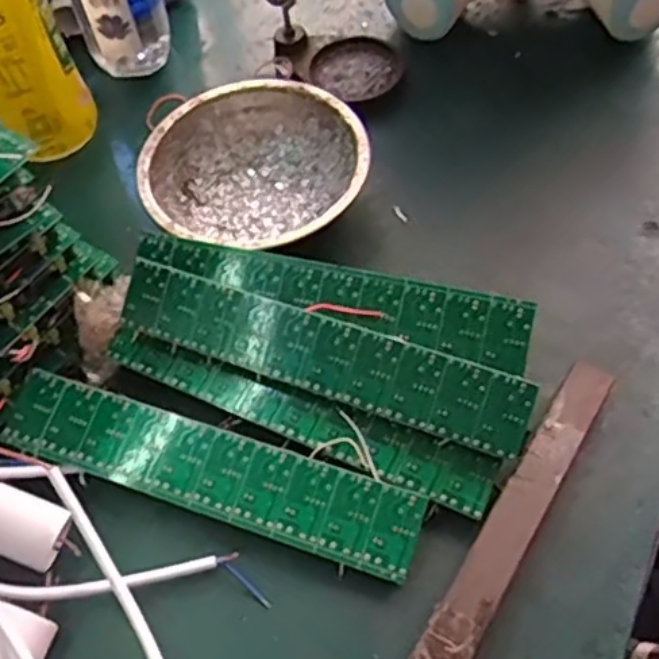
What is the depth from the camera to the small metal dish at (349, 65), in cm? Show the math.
Edge pixels: (307, 71), (404, 71)
Actual size parallel to the image plane ≈ 6.5 cm
Apparent size = 404 - 307 = 97 px
Focal length ≈ 770 px
Depth = focal length · actual size / apparent size = 770 · 6.5 / 97 = 51.6 cm
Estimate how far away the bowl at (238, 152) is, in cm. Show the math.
Edge pixels: (135, 166), (370, 166)
Actual size parallel to the image plane ≈ 13.7 cm
Apparent size = 370 - 135 = 235 px
Depth = focal length · actual size / apparent size = 770 · 13.7 / 235 = 44.9 cm
